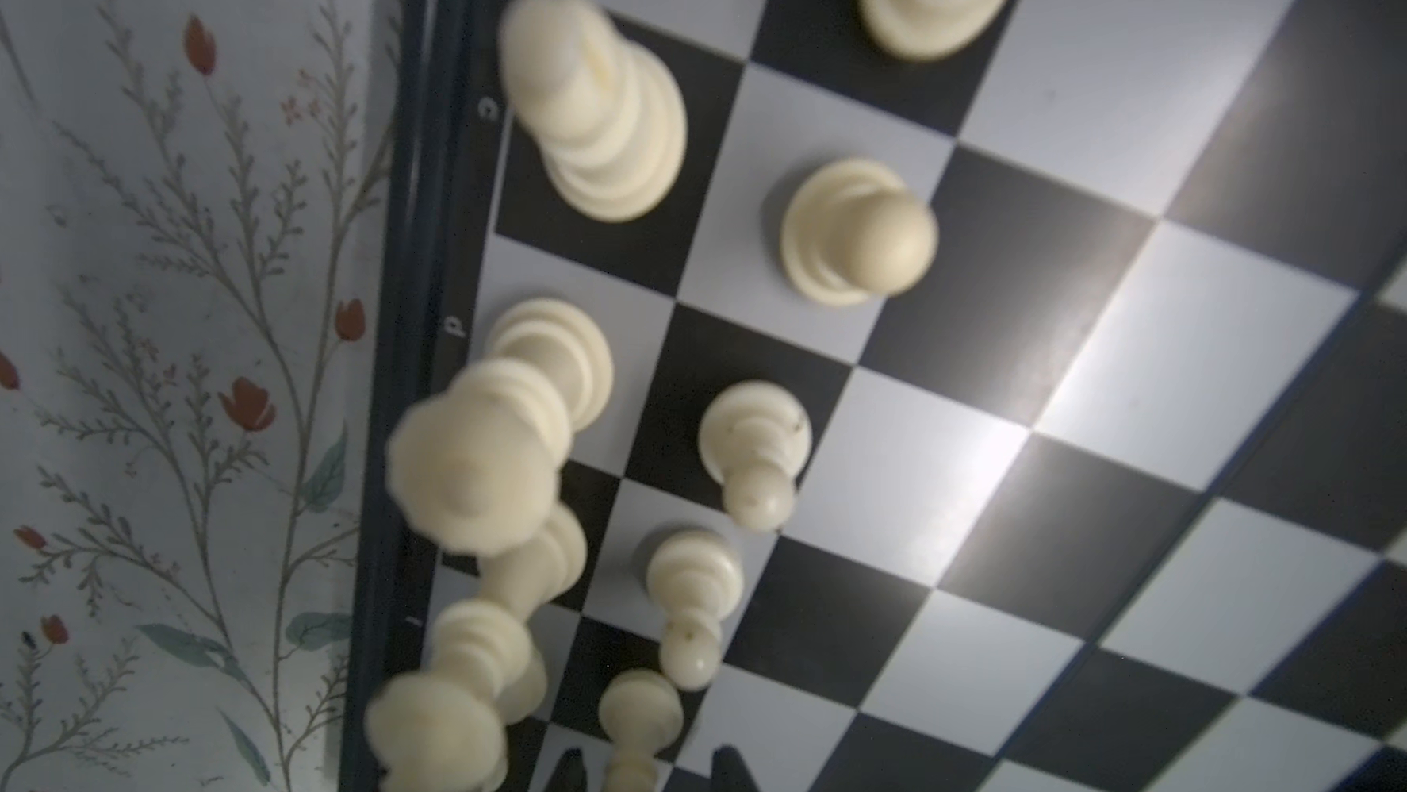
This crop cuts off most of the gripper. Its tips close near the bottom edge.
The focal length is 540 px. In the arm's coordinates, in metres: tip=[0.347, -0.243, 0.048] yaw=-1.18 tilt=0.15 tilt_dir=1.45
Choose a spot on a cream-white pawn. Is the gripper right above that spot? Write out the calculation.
Cream-white pawn: at (860, 227)
Where the gripper would land: (641, 784)
Error right in the image ~ 0.022 m
Error up in the image ~ 0.084 m
Image right, in the arm's axes = (cos(yaw), sin(yaw)) = (cos(-1.18), sin(-1.18)) = (0.381, -0.925)
Image up, in the arm's axes = (-sin(yaw), cos(yaw)) = (0.925, 0.381)
Move = error right * image right + error up * image up = 0.022 * (0.381, -0.925) + 0.084 * (0.925, 0.381) = (0.086, 0.012) m
New position = tip + move = (0.347, -0.243) + (0.086, 0.012) = (0.433, -0.231) m
Length of the move = sqrt(0.086**2 + 0.012**2) = 0.087 m
Lined up (within 0.02 m)? 0.087 >= 0.02, so no
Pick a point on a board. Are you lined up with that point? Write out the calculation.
Board: at (1055, 697)
Where the gripper would land: (641, 784)
Error right in the image ~ 0.073 m
Error up in the image ~ 0.013 m
Image right, in the arm's axes = (cos(yaw), sin(yaw)) = (cos(-1.18), sin(-1.18)) = (0.381, -0.925)
Image up, in the arm's axes = (-sin(yaw), cos(yaw)) = (0.925, 0.381)
Move = error right * image right + error up * image up = 0.073 * (0.381, -0.925) + 0.013 * (0.925, 0.381) = (0.040, -0.063) m
New position = tip + move = (0.347, -0.243) + (0.040, -0.063) = (0.387, -0.306) m
Length of the move = sqrt(0.040**2 + (-0.063)**2) = 0.075 m
Lined up (within 0.02 m)? 0.075 >= 0.02, so no
